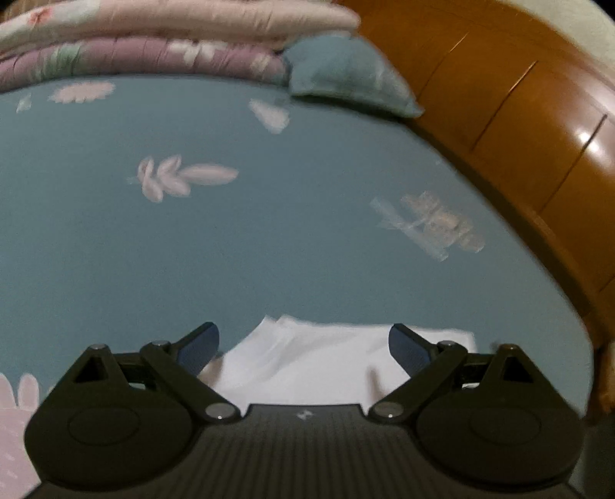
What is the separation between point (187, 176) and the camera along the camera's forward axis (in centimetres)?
29.4

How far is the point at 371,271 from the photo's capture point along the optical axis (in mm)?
296

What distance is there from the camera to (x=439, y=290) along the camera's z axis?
31.7 cm

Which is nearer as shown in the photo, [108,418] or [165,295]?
[108,418]

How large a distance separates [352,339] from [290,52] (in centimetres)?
77.4

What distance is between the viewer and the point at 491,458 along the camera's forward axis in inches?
1.60

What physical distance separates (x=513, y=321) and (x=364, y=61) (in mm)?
732

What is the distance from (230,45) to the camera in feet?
1.88

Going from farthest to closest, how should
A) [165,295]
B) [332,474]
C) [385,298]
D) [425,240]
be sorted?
[425,240], [385,298], [165,295], [332,474]

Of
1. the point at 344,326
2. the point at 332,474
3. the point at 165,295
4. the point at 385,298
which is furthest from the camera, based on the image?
the point at 385,298

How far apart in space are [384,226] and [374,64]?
1.997ft

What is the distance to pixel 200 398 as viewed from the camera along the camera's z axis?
0.07 m

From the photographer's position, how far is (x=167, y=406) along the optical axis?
2.39 inches

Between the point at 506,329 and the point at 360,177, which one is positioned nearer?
the point at 506,329

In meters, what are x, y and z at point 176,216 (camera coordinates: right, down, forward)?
(-0.121, -0.043, 0.249)

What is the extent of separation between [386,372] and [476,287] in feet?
0.78

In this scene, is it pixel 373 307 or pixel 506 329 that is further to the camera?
pixel 506 329

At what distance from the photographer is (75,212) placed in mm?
203

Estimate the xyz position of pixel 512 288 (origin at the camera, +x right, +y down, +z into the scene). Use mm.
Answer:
(357, 45, 405)

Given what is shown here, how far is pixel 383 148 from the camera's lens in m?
0.60

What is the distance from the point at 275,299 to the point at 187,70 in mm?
646

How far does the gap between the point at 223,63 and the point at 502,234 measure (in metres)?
0.79

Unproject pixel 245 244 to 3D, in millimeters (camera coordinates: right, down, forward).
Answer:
(-55, -16, 257)
